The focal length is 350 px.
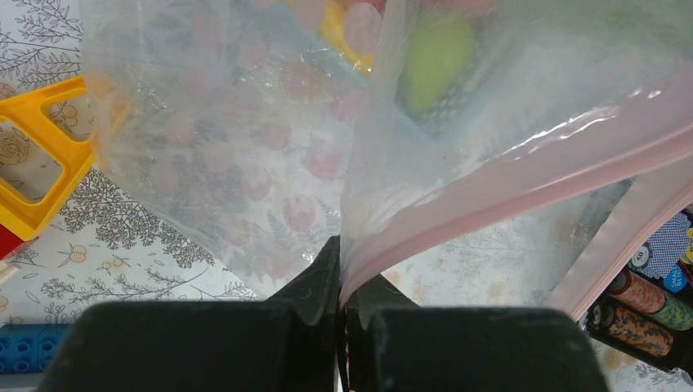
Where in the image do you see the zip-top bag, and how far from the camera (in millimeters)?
(246, 163), 323 millimeters

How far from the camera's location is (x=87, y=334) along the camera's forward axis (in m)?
0.032

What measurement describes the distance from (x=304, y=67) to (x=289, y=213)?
13.8cm

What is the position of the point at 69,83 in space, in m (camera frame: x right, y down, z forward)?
(-0.211, -0.088, 0.263)

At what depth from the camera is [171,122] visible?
11.87 inches

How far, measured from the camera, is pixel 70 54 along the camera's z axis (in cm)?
27.4

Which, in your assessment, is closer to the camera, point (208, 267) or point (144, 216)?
point (144, 216)

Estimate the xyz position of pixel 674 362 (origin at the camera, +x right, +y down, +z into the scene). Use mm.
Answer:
(446, 222, 477)

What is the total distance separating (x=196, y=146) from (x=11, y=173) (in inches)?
5.47

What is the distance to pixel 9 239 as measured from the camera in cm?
24.8

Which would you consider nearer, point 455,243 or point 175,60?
point 175,60

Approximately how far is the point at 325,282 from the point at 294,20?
0.956 feet

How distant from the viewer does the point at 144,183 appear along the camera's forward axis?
302mm

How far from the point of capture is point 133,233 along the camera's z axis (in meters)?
0.305

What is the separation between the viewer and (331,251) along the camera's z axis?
0.122 meters

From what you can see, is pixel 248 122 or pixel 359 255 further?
pixel 248 122

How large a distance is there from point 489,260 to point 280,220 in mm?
249

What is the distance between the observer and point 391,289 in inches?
3.56
